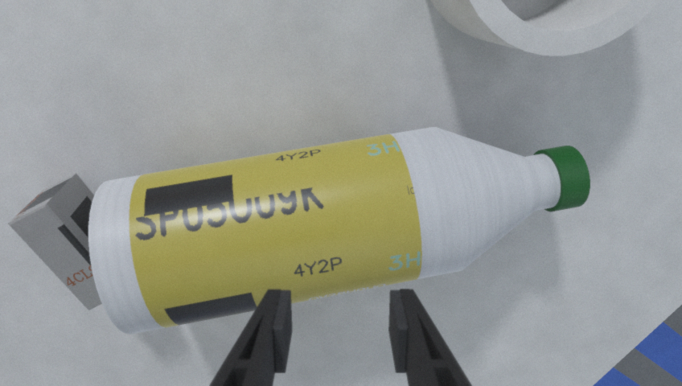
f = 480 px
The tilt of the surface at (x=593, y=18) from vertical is 0°.
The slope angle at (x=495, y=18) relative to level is 0°.
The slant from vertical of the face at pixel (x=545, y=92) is 90°.
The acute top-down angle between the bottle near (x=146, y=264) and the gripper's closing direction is 7°.
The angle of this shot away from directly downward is 25°.
